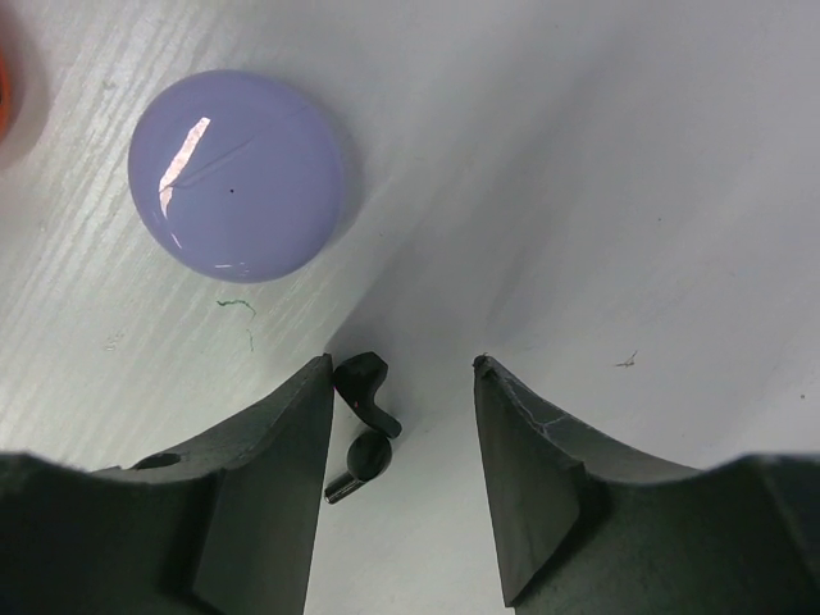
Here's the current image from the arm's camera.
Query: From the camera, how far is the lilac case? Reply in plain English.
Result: 11.1 cm, roughly.
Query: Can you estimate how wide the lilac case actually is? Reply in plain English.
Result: Just about 4.8 cm.
